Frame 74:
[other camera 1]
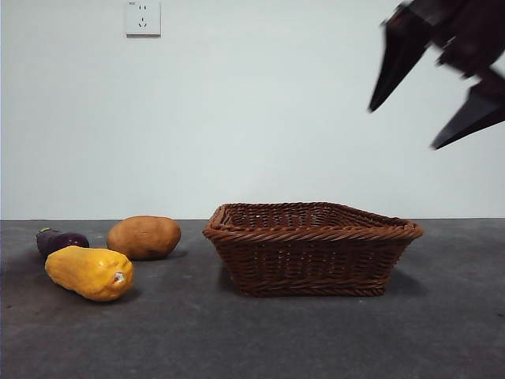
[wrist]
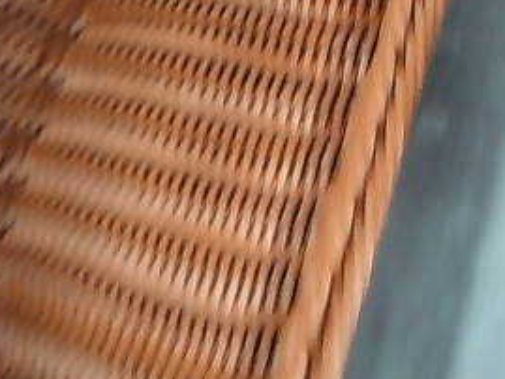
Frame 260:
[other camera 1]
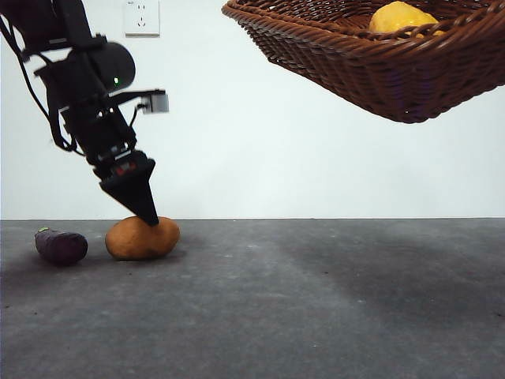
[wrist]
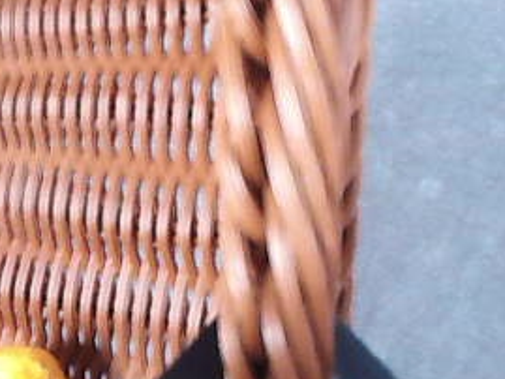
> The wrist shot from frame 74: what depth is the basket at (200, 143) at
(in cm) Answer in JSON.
{"result_cm": 31.2}
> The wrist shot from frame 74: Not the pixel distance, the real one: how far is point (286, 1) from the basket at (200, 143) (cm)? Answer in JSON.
{"result_cm": 6.2}
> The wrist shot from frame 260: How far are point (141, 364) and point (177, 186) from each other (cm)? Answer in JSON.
{"result_cm": 3.9}
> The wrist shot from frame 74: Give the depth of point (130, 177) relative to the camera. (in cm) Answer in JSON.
{"result_cm": 32.0}
